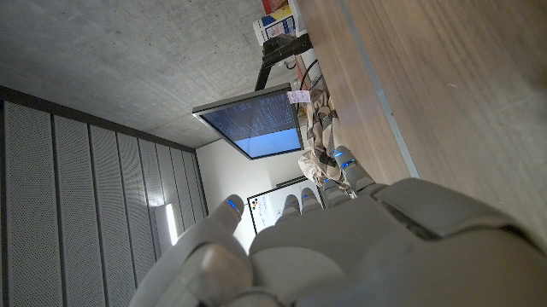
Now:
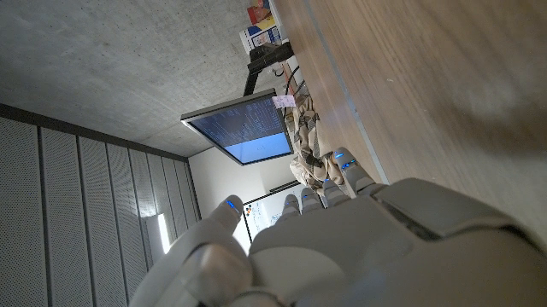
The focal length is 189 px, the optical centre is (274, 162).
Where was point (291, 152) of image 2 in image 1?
[302, 148]
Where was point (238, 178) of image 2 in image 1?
[246, 171]
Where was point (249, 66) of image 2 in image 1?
[263, 58]
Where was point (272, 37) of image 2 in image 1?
[286, 28]
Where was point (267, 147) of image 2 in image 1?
[278, 143]
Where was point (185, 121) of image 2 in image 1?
[197, 114]
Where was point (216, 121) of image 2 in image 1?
[228, 115]
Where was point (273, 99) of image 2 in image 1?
[288, 94]
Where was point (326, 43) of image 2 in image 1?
[360, 38]
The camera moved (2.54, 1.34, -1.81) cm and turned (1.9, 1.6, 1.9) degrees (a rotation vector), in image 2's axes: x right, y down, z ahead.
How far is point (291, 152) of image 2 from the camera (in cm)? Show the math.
Same point in image 1: (302, 148)
Lens distortion: small
Corrected for the turn = (302, 148) rotated by (-1.9, -1.6, -1.9) degrees = (296, 154)
Parallax in x = 296 − 291 = 5 px, too small to triangulate
Depth by eye ≈ 116.8 cm
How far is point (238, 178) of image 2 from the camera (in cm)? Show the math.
Same point in image 1: (246, 171)
Lens distortion: small
Corrected for the turn = (246, 171) rotated by (-1.9, -1.6, -1.9) degrees = (241, 178)
Parallax in x = 241 − 238 = 3 px, too small to triangulate
Depth by eye ≈ 247.6 cm
